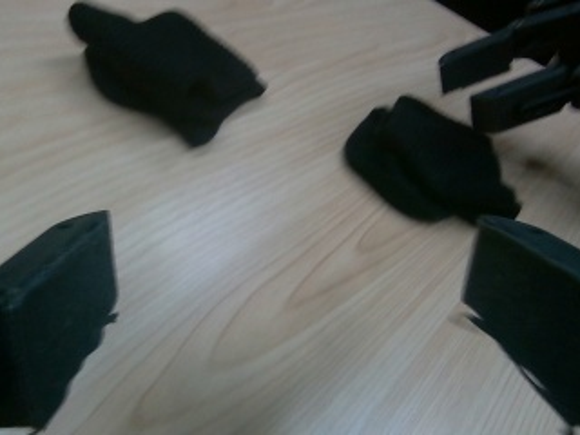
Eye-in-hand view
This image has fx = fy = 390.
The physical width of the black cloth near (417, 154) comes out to 10.0 cm.
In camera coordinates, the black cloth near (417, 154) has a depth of 21.0 cm.
